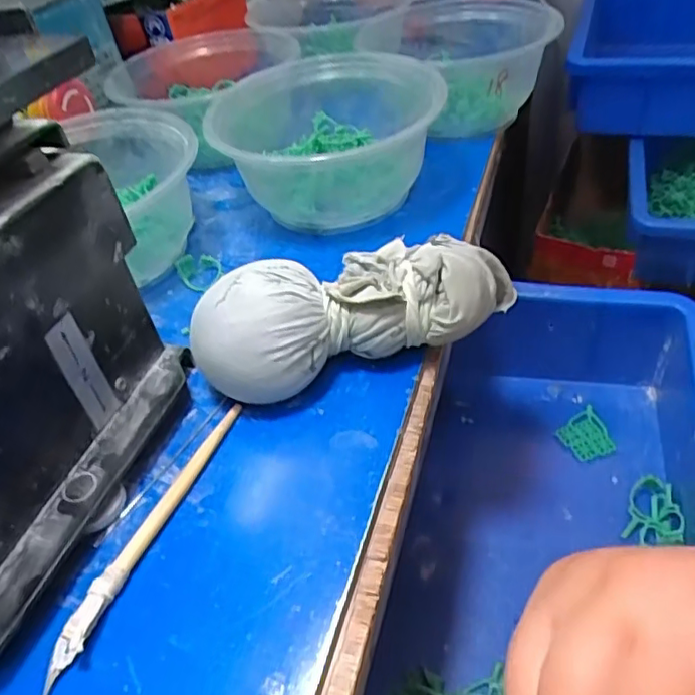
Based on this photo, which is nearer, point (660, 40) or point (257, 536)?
point (257, 536)

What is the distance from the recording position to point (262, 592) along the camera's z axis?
0.204 m

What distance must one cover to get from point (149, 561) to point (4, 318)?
9.7 centimetres

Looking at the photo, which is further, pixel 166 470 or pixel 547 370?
pixel 547 370

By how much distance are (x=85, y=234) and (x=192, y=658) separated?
14.7cm

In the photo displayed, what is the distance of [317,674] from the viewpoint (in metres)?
0.183

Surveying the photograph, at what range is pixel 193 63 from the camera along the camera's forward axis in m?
0.472

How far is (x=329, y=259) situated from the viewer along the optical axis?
332mm

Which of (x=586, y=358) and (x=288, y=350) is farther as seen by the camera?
(x=586, y=358)

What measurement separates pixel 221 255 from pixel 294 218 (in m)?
0.048

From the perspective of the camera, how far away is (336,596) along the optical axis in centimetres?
20.0

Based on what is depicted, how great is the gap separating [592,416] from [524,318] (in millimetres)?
77

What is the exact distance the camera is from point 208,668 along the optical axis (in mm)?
188

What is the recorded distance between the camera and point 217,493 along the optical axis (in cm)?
23.5

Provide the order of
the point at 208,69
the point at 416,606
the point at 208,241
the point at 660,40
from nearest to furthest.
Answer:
1. the point at 416,606
2. the point at 208,241
3. the point at 208,69
4. the point at 660,40

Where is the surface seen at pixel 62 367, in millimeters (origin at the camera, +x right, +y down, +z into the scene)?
(-104, 7, 220)

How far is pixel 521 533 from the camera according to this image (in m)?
0.348

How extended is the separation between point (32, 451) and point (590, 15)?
0.691 metres

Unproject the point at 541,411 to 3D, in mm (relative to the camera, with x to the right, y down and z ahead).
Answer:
(130, 43, 404)

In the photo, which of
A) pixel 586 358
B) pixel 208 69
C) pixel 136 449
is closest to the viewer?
pixel 136 449

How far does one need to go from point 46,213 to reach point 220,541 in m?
0.128

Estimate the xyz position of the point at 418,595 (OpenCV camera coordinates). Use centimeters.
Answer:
(3.8, 13.4, 32.9)

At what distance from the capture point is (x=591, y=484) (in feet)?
1.195
